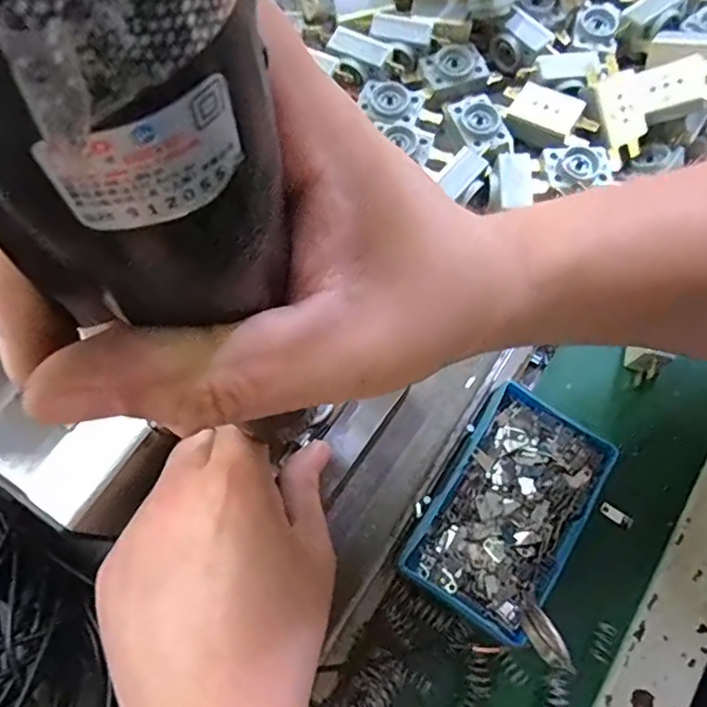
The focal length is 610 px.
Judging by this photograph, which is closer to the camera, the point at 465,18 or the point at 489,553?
the point at 489,553

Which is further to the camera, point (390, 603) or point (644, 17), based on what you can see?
point (644, 17)

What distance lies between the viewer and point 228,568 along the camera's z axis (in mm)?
198

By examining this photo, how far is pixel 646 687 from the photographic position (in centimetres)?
30.5

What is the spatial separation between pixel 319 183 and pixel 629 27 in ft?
1.16

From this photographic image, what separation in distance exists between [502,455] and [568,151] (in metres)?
0.17

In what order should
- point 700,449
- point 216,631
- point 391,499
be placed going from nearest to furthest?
point 216,631 < point 391,499 < point 700,449

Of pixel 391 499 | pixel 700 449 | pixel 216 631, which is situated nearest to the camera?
pixel 216 631

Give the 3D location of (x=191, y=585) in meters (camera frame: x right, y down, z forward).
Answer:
(-0.053, 0.075, 0.198)

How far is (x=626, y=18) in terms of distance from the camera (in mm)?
370

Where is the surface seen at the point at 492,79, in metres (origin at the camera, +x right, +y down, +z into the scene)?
(0.086, -0.170, 0.379)

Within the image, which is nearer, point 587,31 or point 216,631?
point 216,631

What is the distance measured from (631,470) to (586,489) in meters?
0.04

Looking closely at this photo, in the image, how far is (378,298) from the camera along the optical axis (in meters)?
0.13

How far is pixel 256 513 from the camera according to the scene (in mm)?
207

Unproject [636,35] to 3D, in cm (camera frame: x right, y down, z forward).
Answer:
(17.2, -19.4, 37.3)

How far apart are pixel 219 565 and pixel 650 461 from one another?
25.6 centimetres

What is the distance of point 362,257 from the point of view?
0.12 metres

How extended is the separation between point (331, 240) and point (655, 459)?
29.7 centimetres

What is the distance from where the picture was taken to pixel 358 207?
0.393 ft

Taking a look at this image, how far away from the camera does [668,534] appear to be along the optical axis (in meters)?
0.33

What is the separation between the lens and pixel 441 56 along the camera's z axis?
36.7 cm
